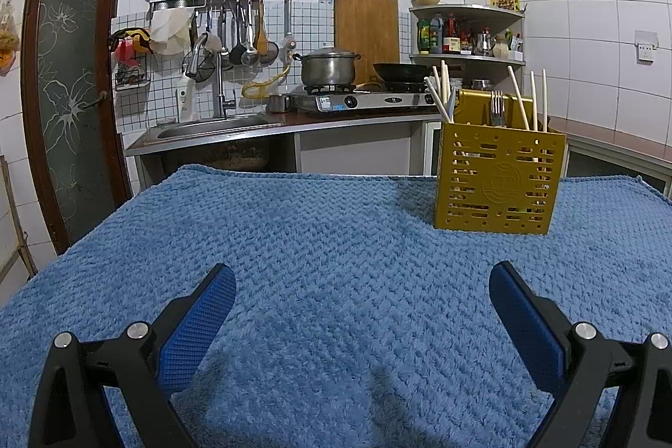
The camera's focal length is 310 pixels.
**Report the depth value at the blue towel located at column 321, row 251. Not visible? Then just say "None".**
around 319 mm

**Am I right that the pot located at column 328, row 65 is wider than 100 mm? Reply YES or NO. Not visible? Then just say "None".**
YES

